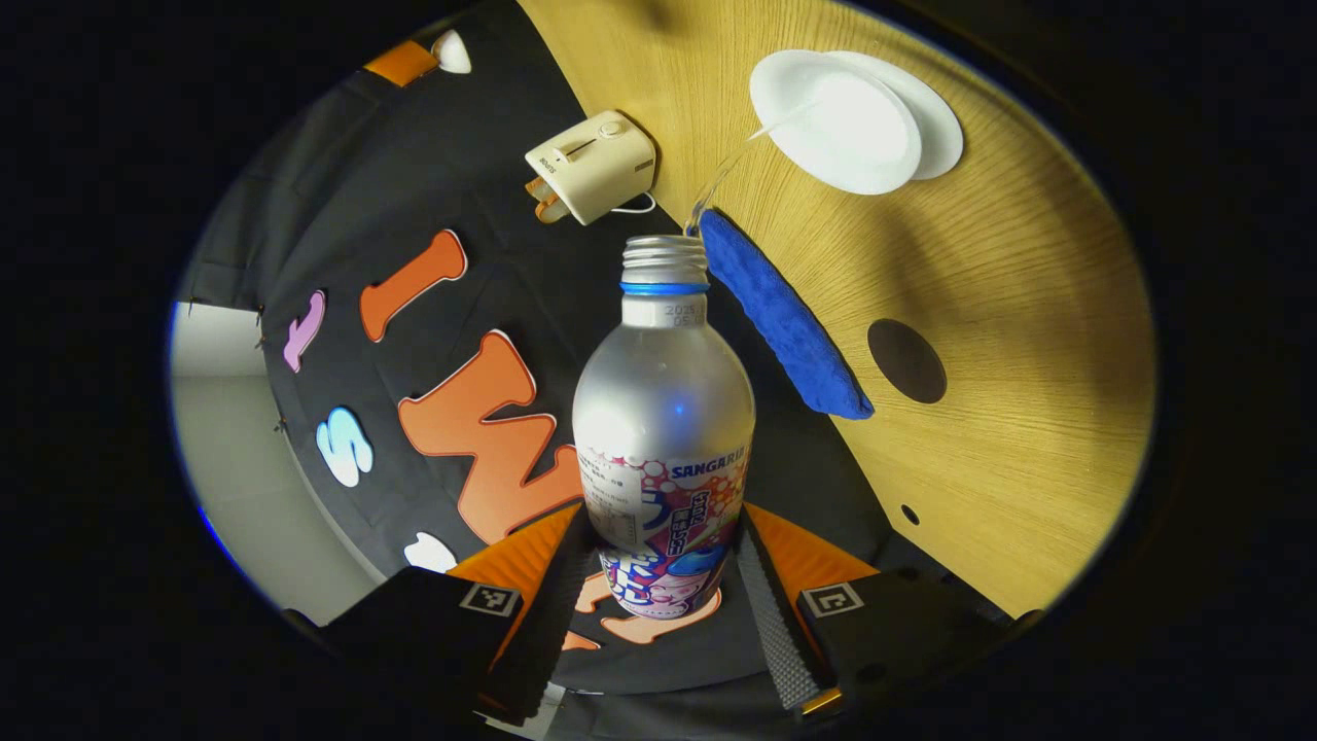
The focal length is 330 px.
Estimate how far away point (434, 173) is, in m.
0.430
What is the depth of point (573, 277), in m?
0.542
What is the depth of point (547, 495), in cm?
49.6
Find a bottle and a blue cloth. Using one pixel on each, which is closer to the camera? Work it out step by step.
Bottle: pixel (665, 397), depth ≈ 8.8 cm
Blue cloth: pixel (766, 286), depth ≈ 35.7 cm
Compare the depths: 8.8 < 35.7
Answer: bottle
